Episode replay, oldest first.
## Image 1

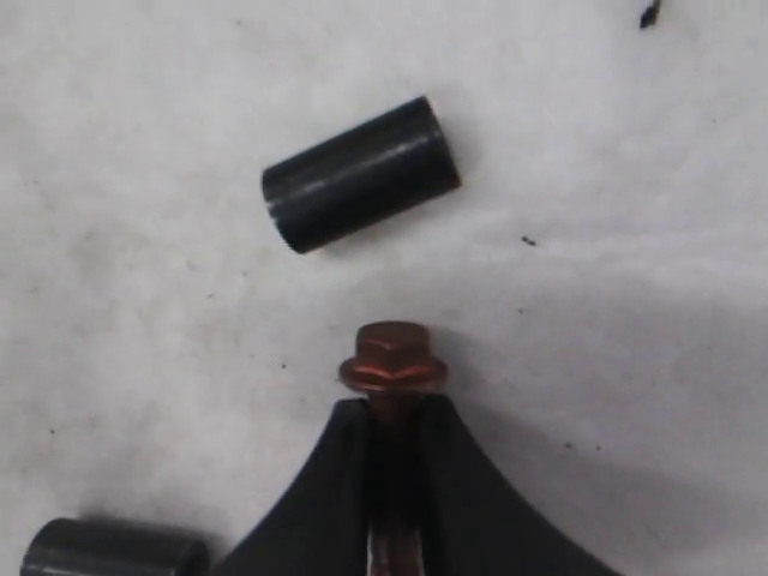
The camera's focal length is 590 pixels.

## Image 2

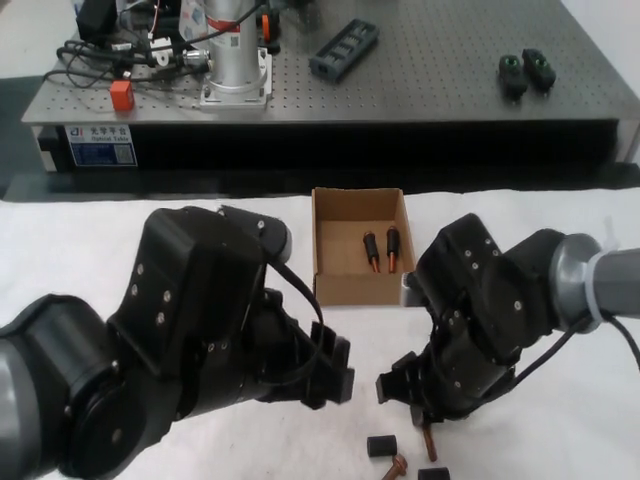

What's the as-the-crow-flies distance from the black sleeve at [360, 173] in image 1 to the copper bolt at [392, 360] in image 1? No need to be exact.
3 centimetres.
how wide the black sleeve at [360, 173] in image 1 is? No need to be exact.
2 centimetres.
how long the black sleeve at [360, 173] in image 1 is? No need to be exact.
3 centimetres.
